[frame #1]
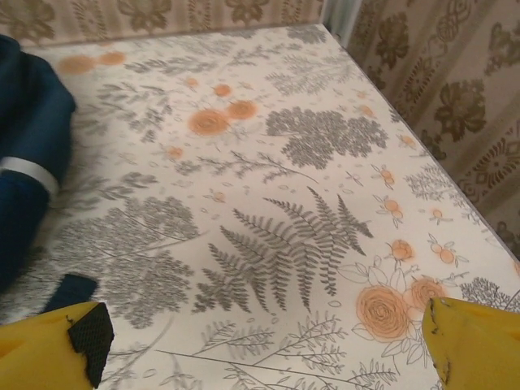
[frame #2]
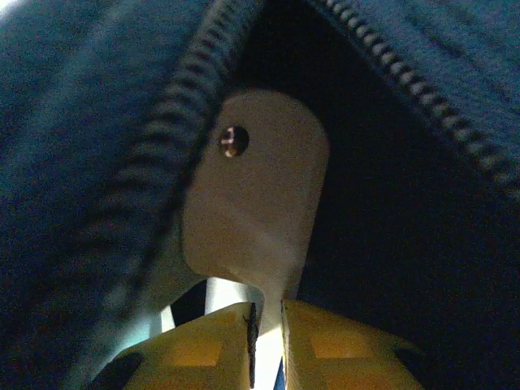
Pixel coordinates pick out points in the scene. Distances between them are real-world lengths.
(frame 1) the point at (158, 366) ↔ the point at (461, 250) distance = 25.3 cm
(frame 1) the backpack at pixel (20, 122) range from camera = 23.0 cm
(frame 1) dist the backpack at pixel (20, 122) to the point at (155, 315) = 17.2 cm
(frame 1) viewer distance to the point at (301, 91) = 37.3 cm
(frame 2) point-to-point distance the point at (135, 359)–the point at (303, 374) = 3.2 cm
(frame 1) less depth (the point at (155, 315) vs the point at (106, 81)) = The point at (155, 315)
